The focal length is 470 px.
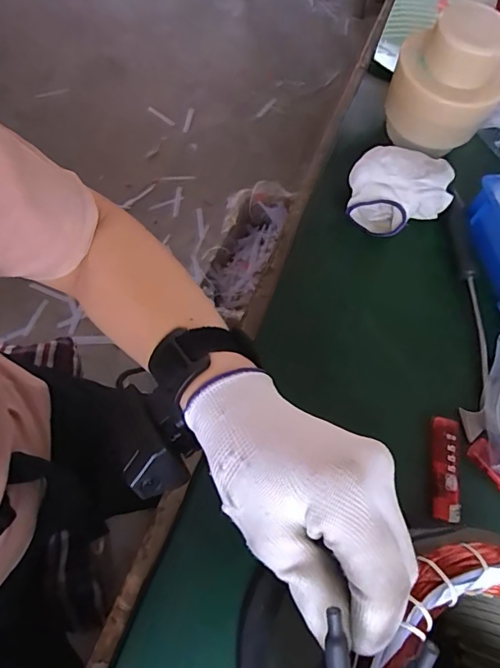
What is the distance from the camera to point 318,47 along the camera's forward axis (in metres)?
2.007

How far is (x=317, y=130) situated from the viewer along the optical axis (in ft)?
5.436

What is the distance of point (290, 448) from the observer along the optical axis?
7.87 inches

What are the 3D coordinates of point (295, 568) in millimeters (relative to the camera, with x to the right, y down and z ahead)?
(18, 95, 190)

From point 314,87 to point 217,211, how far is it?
0.818 metres

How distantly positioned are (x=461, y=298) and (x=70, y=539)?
55.1 cm

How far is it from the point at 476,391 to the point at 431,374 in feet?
0.133

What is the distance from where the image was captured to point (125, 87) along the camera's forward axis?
1.716m

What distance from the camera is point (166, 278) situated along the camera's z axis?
1.025ft

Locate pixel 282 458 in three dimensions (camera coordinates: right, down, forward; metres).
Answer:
(0.014, 0.052, 0.196)

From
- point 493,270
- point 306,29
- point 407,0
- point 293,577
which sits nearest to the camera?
point 293,577

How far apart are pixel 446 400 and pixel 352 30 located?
2035 mm

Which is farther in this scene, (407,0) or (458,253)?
(407,0)

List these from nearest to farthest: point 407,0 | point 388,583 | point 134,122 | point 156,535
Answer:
point 388,583
point 156,535
point 407,0
point 134,122

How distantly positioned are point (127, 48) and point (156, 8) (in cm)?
18.0

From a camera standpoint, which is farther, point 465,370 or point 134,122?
point 134,122

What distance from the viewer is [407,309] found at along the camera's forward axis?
46.6 cm

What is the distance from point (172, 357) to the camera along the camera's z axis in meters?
0.257

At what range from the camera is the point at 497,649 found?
0.270 metres

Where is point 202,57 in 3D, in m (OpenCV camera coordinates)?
(-0.176, -1.017, 1.724)

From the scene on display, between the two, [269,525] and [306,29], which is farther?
[306,29]

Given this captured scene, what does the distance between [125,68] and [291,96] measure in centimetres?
63.4

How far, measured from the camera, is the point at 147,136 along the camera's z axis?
1.637 metres
